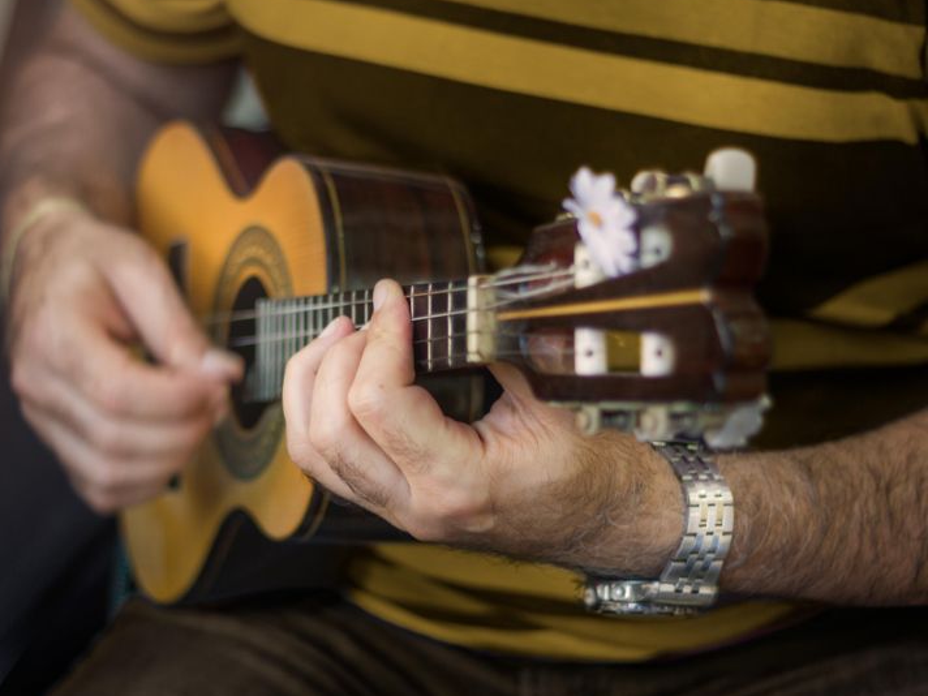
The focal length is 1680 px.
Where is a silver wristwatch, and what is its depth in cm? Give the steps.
Location: (692, 550)
Edges: (644, 614), (717, 468)
Apparent size = √((717 - 644)² + (614 - 468)²) = 163 px
Actual size ≈ 7.3 cm
Distance from the camera = focal length × actual size / apparent size = 1680 × 7.3 / 163 = 75.2 cm
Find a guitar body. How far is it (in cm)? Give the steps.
Location: (227, 283)
Edges: (207, 596), (317, 162)
Apparent size = √((317 - 207)² + (596 - 162)²) = 448 px
Actual size ≈ 23.8 cm
Distance from the camera = focal length × actual size / apparent size = 1680 × 23.8 / 448 = 89.2 cm
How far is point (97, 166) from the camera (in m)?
1.084
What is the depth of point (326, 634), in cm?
93.8
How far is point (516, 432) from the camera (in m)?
0.700
